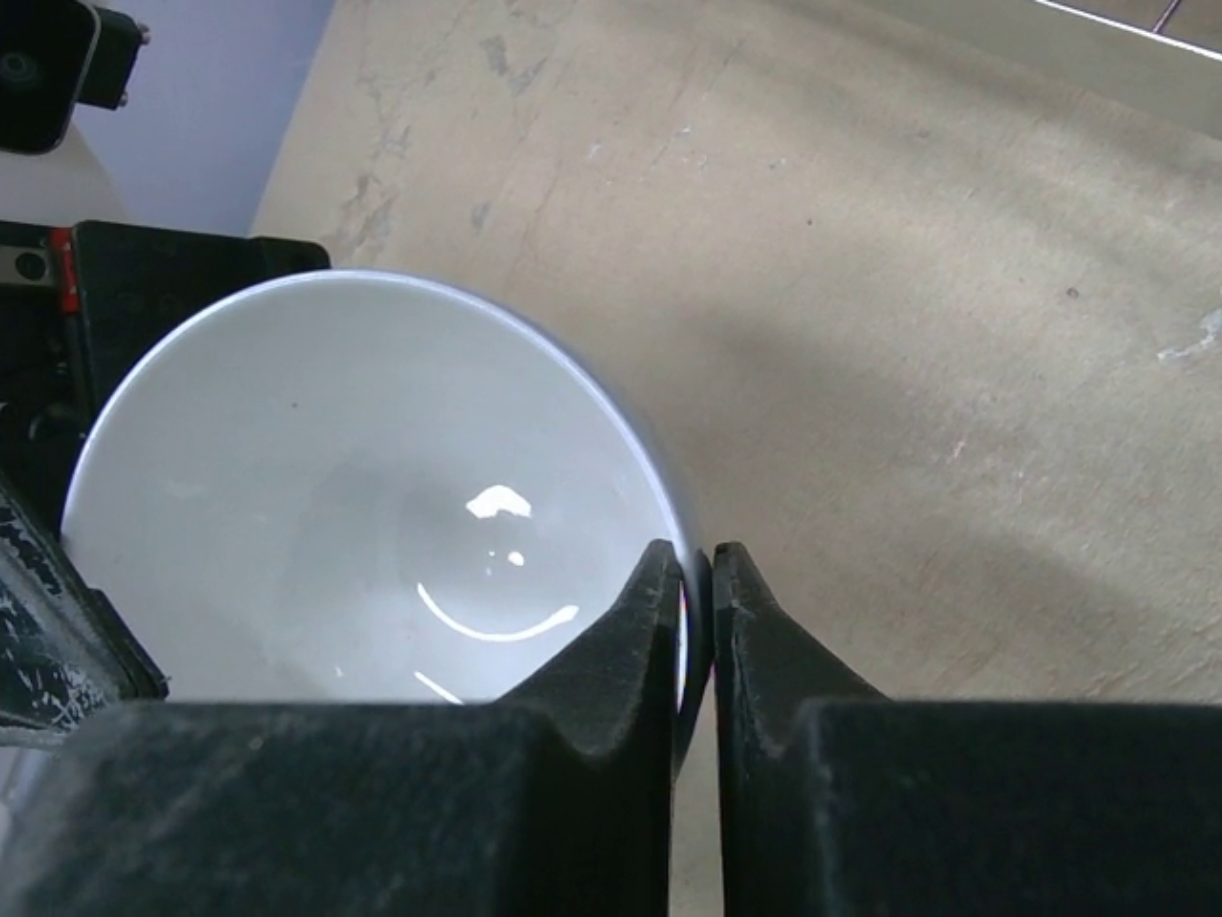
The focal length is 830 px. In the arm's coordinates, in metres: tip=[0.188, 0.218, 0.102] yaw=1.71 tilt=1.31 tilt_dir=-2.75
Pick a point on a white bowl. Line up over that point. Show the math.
White bowl: at (373, 505)
Where the gripper would land: (941, 609)
Gap right in the picture ≈ -0.062 m
Gap up in the picture ≈ 0.015 m
Picture right, in the arm's axes = (cos(yaw), sin(yaw)) = (cos(1.71), sin(1.71)) = (-0.139, 0.990)
Picture up, in the arm's axes = (-sin(yaw), cos(yaw)) = (-0.990, -0.139)
Move = gap right × picture right + gap up × picture up = -0.062 × (-0.139, 0.990) + 0.015 × (-0.990, -0.139) = (-0.006, -0.063) m
Target = tip + move = (0.188, 0.218) + (-0.006, -0.063) = (0.182, 0.155) m
Distance to move = √((-0.006)² + (-0.063)²) = 0.063 m
Lined up before the move (within 0.02 m)? 0.063 ≥ 0.02, so no
